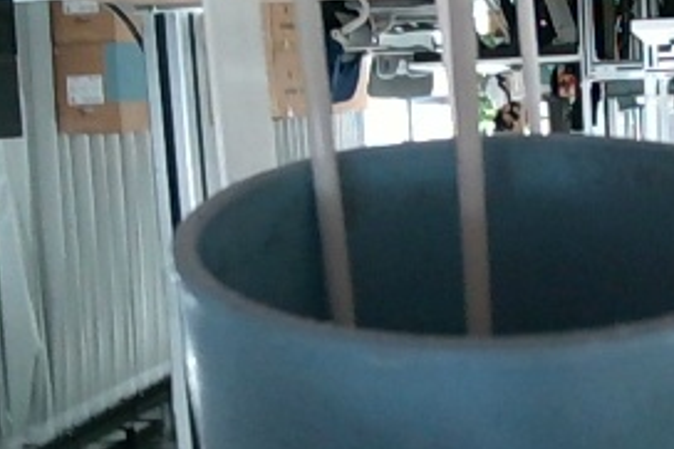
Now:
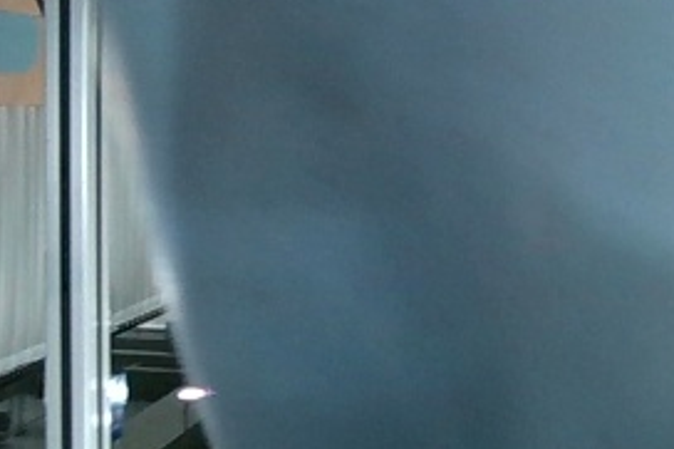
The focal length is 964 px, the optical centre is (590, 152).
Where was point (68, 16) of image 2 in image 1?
[164, 50]
